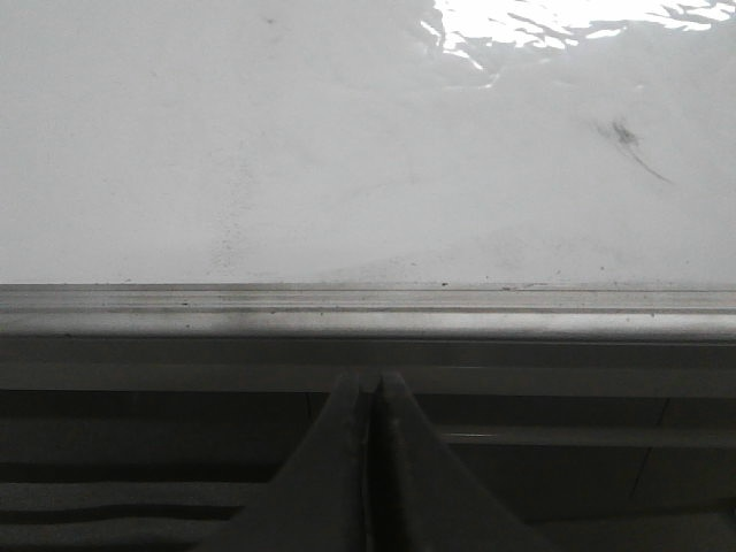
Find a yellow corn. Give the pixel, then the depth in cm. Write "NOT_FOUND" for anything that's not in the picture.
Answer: NOT_FOUND
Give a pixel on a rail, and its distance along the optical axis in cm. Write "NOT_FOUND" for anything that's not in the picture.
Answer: column 368, row 312, 20.6 cm
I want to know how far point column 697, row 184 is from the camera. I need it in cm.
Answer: about 20.6 cm
